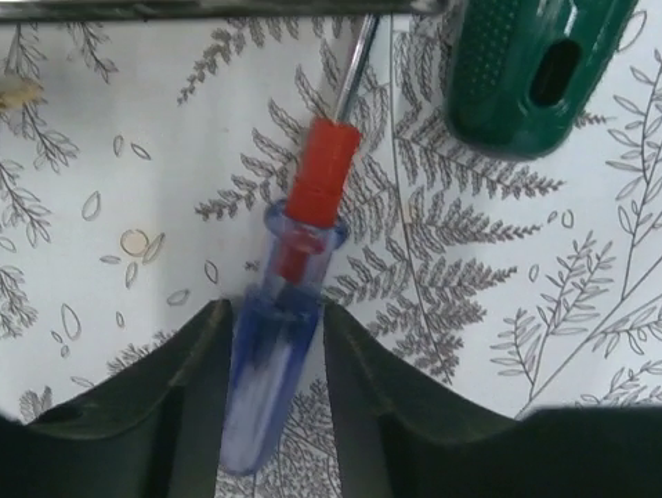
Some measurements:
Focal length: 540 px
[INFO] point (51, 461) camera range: 4.1 cm
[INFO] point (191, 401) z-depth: 8.6 cm
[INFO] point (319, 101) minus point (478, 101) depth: 2.1 cm
